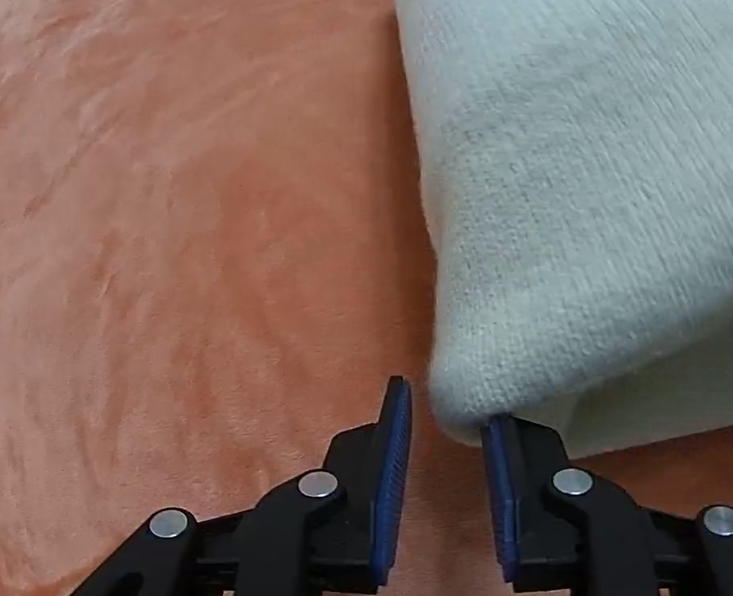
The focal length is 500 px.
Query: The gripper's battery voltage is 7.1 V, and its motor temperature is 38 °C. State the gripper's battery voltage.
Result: The gripper's battery voltage is 7.1 V.
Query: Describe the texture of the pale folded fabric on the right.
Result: A fine, fuzzy knit
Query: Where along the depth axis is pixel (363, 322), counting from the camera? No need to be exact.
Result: 19 centimetres
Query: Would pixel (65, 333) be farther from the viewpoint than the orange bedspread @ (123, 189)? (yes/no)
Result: No
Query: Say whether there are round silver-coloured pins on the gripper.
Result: Yes, there are round silver-coloured pins on the gripper.
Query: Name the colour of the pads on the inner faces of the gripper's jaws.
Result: The pads on the inner faces of the jaws are blue.
